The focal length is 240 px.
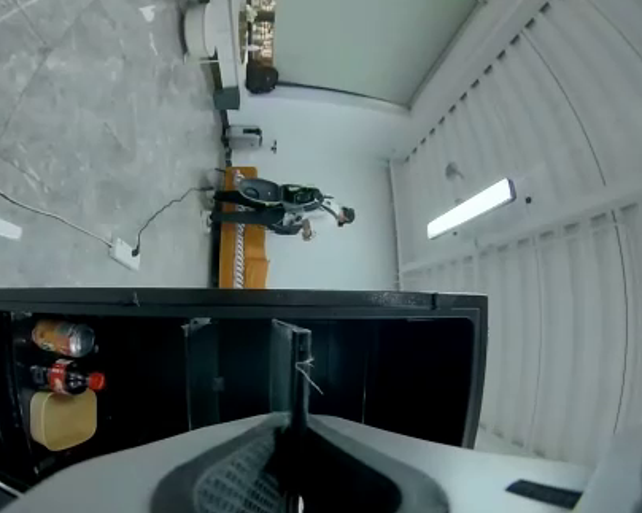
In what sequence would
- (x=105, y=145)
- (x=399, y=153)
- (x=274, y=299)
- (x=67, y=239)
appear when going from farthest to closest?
(x=399, y=153), (x=105, y=145), (x=67, y=239), (x=274, y=299)

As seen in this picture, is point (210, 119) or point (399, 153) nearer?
point (210, 119)

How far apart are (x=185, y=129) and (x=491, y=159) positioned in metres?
2.822

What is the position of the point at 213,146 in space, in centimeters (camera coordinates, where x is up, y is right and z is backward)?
(135.5, -123.6, -264.3)

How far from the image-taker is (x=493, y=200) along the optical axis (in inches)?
71.13

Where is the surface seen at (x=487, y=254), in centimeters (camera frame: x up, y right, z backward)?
(6.3, 166.9, -223.7)

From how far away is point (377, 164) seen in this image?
391.6 centimetres

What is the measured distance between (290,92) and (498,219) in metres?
2.713

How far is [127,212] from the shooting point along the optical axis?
94.0 centimetres

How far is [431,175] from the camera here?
3.194 meters

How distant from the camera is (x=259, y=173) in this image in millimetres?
3397

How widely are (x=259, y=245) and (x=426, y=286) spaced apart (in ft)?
7.401

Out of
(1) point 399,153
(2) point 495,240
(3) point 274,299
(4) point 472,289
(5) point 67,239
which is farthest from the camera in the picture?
(1) point 399,153

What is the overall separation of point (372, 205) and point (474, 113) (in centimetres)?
183.4

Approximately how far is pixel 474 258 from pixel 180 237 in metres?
2.793

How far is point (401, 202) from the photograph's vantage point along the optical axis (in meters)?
3.772

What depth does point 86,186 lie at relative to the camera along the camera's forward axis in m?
0.639

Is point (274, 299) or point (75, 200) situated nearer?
point (274, 299)

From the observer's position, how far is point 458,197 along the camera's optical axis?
269.0 cm

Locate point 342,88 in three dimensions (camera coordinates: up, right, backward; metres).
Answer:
(2.199, 0.321, -2.915)

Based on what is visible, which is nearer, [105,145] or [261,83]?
[105,145]

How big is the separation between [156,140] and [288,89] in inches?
86.05

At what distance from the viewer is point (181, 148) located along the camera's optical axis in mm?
1642
